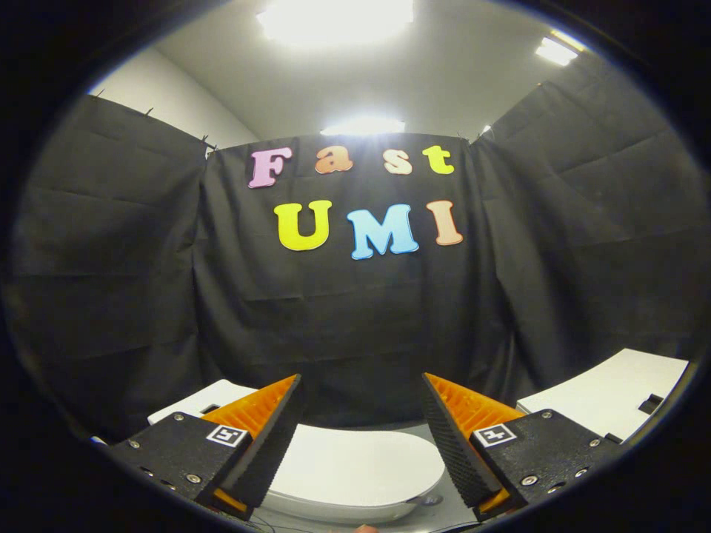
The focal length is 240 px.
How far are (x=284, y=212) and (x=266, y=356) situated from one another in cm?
92.5

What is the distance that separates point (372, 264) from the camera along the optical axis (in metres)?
1.271

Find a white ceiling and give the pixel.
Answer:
[451, 81]

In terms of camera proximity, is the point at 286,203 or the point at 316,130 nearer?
the point at 286,203

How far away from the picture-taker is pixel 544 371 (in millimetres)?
693

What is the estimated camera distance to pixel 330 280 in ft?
4.089

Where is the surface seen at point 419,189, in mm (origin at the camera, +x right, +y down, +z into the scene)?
(385, -542, 1382)

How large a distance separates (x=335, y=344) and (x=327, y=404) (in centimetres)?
39.8

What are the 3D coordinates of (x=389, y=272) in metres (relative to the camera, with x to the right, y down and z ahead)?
(0.179, 0.037, 1.253)

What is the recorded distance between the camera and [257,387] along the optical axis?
105.8 centimetres

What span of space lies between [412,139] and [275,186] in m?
1.033

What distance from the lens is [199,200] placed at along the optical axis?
4.028 ft

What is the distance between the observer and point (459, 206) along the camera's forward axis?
1.326m

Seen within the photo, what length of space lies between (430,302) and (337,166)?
1121mm

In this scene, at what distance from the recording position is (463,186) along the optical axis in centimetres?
135.7

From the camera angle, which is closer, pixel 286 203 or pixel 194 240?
pixel 194 240

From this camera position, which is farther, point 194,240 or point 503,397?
point 194,240

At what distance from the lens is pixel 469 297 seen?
1196 millimetres
